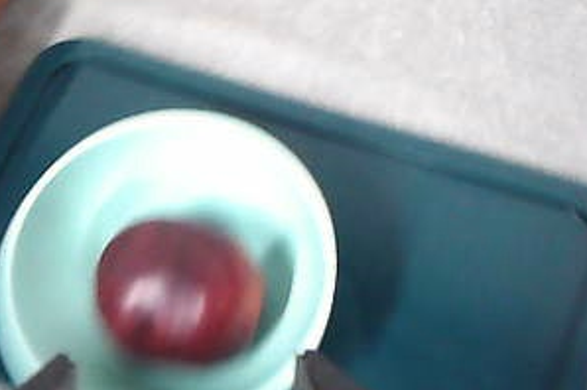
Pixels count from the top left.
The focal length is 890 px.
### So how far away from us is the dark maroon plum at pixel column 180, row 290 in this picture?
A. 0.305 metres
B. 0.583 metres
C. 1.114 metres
A

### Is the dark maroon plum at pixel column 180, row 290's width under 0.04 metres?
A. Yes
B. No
B

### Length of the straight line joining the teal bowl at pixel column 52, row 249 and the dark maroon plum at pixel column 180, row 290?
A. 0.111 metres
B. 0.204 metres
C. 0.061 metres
C

